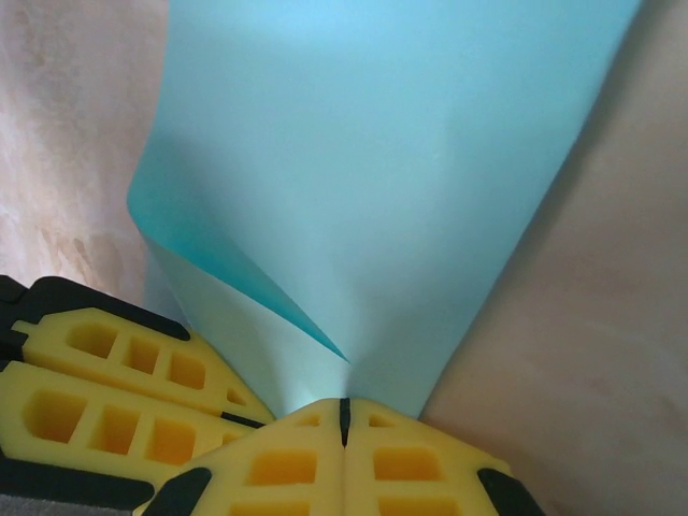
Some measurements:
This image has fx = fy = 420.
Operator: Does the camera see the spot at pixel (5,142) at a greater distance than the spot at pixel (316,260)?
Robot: yes
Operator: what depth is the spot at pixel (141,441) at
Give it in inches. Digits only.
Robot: 3.4
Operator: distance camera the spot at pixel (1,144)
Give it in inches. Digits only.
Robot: 7.8
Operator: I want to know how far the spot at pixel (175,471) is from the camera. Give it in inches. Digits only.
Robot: 3.4
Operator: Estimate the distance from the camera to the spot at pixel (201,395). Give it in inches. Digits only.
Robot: 4.1
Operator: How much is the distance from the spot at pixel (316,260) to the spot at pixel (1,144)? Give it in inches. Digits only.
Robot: 7.9
